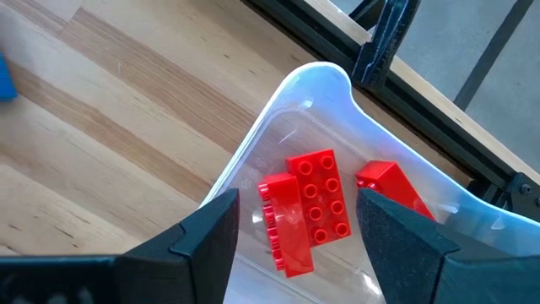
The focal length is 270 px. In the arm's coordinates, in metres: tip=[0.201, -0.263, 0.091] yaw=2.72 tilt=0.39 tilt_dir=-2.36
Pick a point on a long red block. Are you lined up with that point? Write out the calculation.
Long red block: at (314, 165)
Where the gripper would land: (276, 182)
Offset right in the picture ≈ 0.027 m
Offset up in the picture ≈ 0.010 m
Picture right, in the arm's axes = (cos(yaw), sin(yaw)) = (cos(2.72), sin(2.72)) = (-0.912, 0.409)
Picture up, in the arm's axes = (-sin(yaw), cos(yaw)) = (-0.409, -0.912)
Move = offset right × picture right + offset up × picture up = 0.027 × (-0.912, 0.409) + 0.010 × (-0.409, -0.912) = (-0.029, 0.002) m
Goal = tip + move = (0.201, -0.263) + (-0.029, 0.002) = (0.172, -0.261) m
Distance to move = √((-0.029)² + 0.002²) = 0.029 m
Lined up (within 0.02 m)? 0.029 ≥ 0.02, so no
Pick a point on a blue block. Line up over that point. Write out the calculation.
Blue block: at (8, 93)
Where the gripper would land: (276, 182)
Offset right in the picture ≈ -0.167 m
Offset up in the picture ≈ 0.055 m
Picture right, in the arm's axes = (cos(yaw), sin(yaw)) = (cos(2.72), sin(2.72)) = (-0.912, 0.409)
Picture up, in the arm's axes = (-sin(yaw), cos(yaw)) = (-0.409, -0.912)
Move = offset right × picture right + offset up × picture up = -0.167 × (-0.912, 0.409) + 0.055 × (-0.409, -0.912) = (0.130, -0.118) m
Goal = tip + move = (0.201, -0.263) + (0.130, -0.118) = (0.331, -0.381) m
Distance to move = √(0.130² + (-0.118)²) = 0.176 m
Lined up to begin with (within 0.02 m)? 0.176 ≥ 0.02, so no
